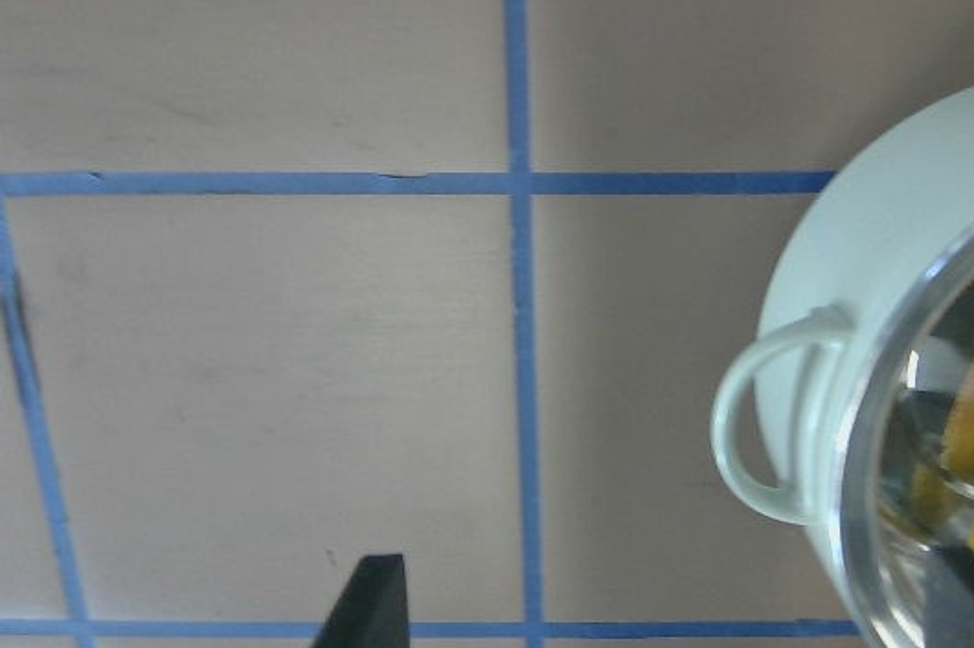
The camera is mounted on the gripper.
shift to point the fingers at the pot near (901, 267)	right: 3.4 in; up: 1.8 in
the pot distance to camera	10.6 in
